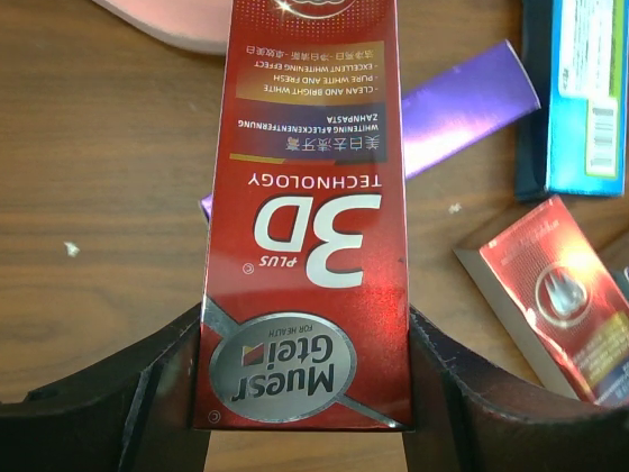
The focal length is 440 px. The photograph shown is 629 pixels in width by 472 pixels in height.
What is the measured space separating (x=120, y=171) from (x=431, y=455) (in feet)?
0.790

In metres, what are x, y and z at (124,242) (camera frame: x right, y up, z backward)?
(-0.113, -0.004, -0.264)

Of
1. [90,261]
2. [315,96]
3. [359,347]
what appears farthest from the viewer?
[90,261]

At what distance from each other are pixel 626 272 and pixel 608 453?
247 millimetres

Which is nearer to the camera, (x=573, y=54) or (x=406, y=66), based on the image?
(x=573, y=54)

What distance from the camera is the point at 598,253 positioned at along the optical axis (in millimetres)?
280

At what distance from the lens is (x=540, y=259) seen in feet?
0.776

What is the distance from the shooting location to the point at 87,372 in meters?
0.086

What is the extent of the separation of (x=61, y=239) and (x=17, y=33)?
0.408ft

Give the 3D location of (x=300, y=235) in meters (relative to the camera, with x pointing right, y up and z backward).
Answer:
(-0.004, 0.000, -0.124)

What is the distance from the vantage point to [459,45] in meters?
0.277

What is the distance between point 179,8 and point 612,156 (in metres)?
0.256

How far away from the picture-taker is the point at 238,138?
13.3 cm

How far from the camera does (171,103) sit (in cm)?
26.6

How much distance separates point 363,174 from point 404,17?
7.67 inches

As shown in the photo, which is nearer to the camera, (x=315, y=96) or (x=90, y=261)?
(x=315, y=96)

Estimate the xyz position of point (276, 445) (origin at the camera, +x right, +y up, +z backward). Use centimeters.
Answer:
(-2.3, -12.8, -26.7)

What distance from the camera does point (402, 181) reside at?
12.9cm

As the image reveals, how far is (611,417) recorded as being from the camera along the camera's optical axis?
36 millimetres

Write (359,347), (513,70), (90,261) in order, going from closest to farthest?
1. (359,347)
2. (513,70)
3. (90,261)

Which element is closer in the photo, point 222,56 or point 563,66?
point 563,66

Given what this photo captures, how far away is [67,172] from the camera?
0.262 metres

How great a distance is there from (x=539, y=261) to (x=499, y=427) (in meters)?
0.212
